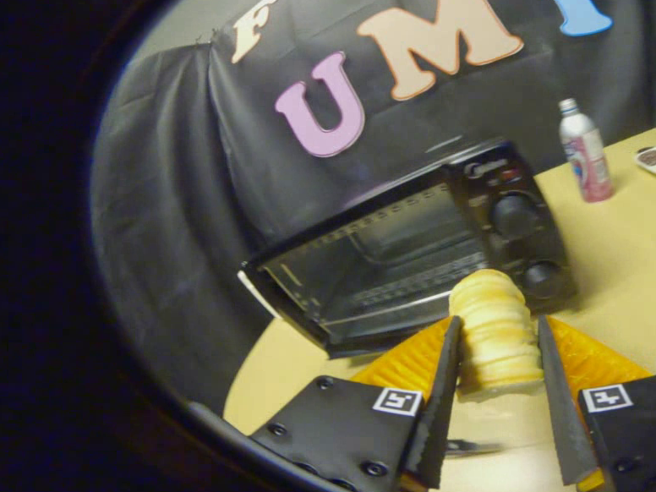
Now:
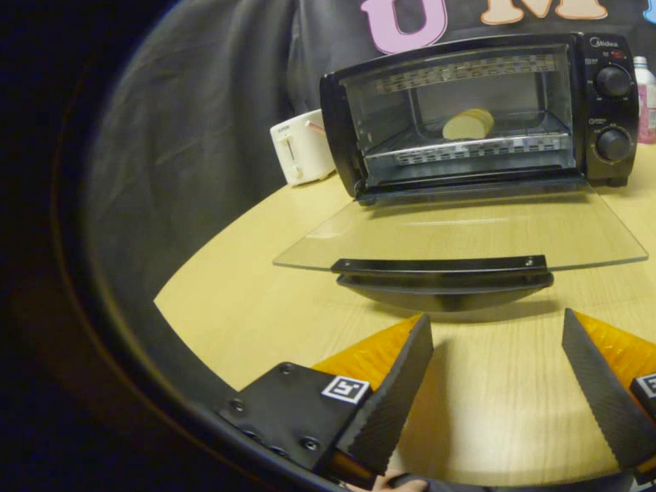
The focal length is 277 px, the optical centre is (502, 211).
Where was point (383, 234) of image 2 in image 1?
hidden
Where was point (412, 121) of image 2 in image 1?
[357, 250]
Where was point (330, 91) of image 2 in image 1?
[257, 277]
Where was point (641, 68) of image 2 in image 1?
[571, 117]
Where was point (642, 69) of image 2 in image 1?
[573, 116]
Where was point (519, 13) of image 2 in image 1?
[429, 76]
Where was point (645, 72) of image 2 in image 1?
[577, 118]
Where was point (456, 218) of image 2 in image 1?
hidden
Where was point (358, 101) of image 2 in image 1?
[288, 277]
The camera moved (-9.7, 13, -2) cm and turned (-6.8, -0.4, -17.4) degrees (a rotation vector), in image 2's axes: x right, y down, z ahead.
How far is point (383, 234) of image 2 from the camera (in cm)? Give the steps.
In image 1: hidden, so can't triangulate
Depth ≈ 29.3 cm
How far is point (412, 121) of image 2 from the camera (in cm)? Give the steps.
In image 1: (357, 250)
Lens distortion: too large to triangulate
Depth ≈ 43.9 cm
